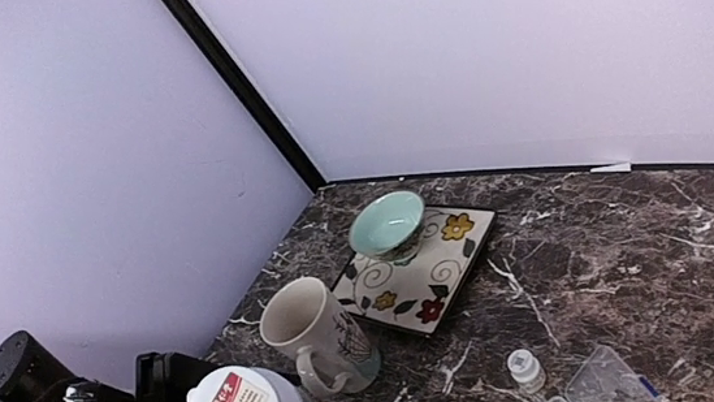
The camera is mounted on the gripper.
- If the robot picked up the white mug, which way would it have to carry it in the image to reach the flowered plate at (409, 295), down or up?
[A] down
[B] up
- B
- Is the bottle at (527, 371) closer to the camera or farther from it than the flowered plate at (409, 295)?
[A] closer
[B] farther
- A
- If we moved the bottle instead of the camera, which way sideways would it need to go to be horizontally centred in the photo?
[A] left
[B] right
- A
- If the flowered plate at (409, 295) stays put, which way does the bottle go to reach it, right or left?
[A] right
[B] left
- B
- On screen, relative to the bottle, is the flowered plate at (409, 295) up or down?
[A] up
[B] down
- A
